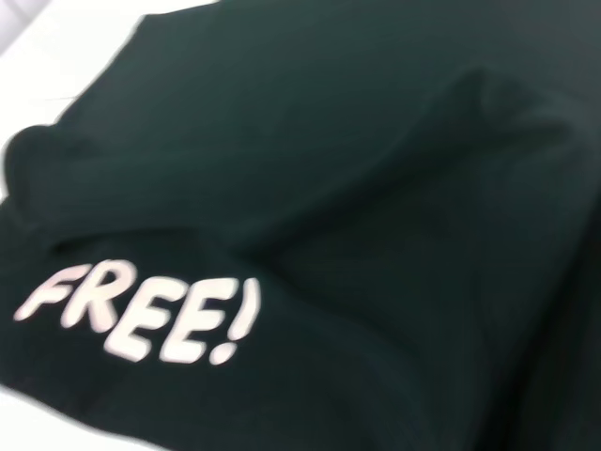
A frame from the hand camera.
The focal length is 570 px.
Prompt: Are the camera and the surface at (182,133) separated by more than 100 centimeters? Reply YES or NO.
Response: NO

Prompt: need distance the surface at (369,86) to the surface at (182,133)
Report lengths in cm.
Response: 16.2

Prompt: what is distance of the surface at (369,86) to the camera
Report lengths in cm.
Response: 40.6

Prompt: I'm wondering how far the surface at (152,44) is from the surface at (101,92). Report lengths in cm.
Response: 7.7

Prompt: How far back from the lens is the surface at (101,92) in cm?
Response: 58.9

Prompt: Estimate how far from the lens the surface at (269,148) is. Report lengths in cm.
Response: 41.0

